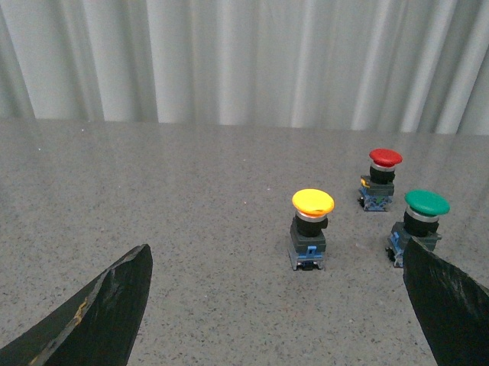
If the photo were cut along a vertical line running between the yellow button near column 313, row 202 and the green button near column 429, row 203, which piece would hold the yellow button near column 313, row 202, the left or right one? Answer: left
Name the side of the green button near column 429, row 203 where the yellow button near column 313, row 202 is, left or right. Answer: left
